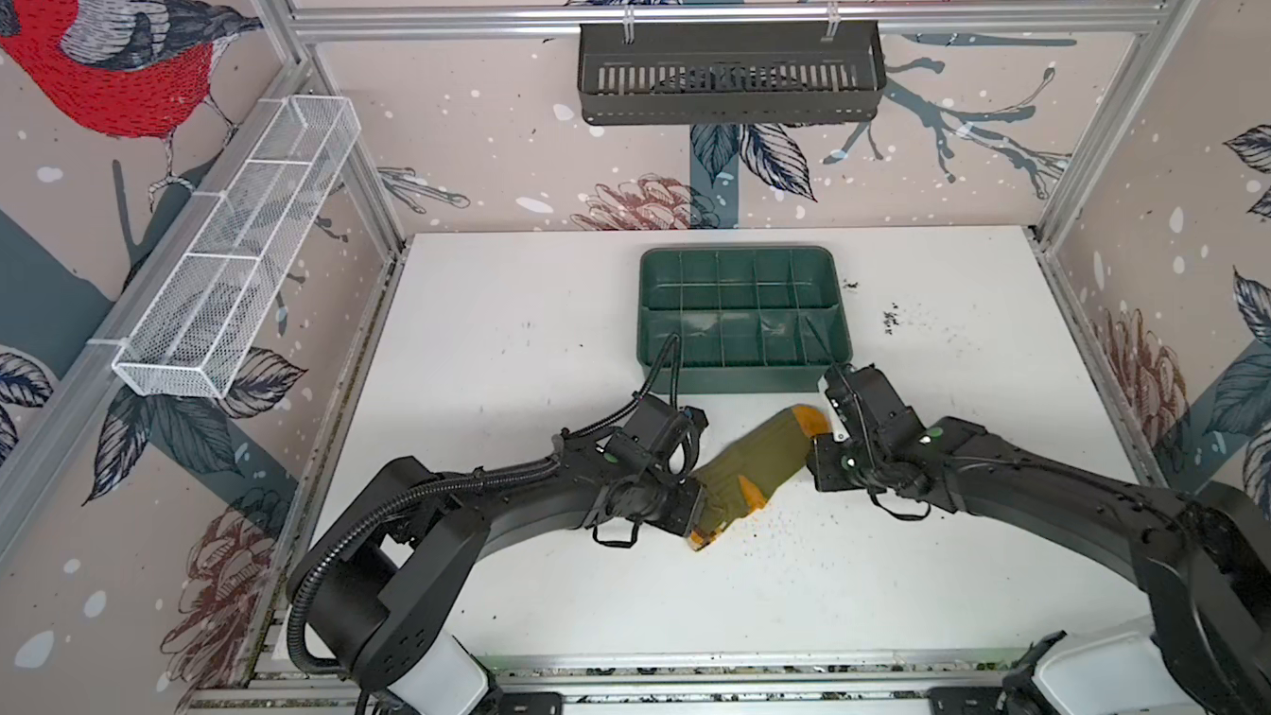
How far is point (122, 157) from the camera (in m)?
0.694
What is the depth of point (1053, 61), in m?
1.023
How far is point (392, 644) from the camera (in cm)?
43.9
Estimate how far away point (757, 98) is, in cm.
106.1
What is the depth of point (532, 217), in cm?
123.1
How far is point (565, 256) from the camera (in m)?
1.242
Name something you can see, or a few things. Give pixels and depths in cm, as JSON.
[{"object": "white wire mesh shelf", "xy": [228, 245], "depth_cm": 78.7}, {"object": "aluminium top crossbar", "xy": [310, 22], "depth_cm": 93.8}, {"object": "black hanging wire basket", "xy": [632, 73], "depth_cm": 95.2}]
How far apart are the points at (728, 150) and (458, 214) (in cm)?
49.3
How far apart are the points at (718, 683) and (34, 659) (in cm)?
64.8
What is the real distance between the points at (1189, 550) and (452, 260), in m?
1.107
